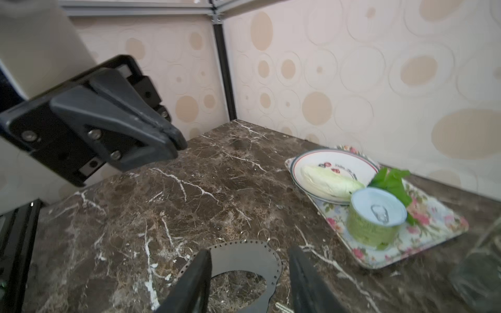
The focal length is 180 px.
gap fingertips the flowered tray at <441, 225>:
40.1cm
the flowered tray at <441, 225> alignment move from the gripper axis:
33.7cm right and 15.3cm down
